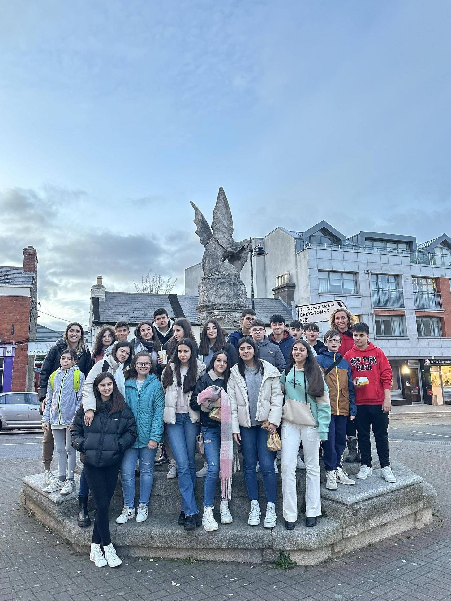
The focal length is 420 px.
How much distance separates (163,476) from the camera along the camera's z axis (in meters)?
4.85

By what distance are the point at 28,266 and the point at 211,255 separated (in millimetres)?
20526

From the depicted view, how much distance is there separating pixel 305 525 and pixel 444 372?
30.3 metres

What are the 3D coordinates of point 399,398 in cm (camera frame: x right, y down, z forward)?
(1202, 678, 2910)

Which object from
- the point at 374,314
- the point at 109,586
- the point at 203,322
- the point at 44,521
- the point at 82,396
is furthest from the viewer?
the point at 374,314

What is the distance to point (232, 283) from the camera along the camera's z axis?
364 inches

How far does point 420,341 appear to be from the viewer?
30202 mm

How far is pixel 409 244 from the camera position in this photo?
33912mm

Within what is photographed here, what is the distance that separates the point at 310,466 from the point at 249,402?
875 mm

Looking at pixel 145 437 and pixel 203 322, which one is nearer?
pixel 145 437

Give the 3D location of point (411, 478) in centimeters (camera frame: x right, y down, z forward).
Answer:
(224, 215, 508)

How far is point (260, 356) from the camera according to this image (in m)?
5.03

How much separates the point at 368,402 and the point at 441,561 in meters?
1.70

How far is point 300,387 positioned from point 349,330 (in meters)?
1.93

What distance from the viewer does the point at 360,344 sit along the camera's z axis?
17.4 feet

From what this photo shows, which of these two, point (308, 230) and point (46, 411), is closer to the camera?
point (46, 411)

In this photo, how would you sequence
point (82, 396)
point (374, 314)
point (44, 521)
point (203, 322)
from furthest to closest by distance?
point (374, 314) > point (203, 322) > point (44, 521) > point (82, 396)

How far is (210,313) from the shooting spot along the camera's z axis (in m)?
9.06

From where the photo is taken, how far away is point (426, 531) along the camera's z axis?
4.90 meters

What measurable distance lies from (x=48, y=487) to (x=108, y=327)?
2.12 meters

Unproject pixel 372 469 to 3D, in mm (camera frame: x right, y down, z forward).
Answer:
(1948, 2240, 5559)

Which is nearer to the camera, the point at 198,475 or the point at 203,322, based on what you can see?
the point at 198,475

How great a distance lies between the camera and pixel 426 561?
409 centimetres
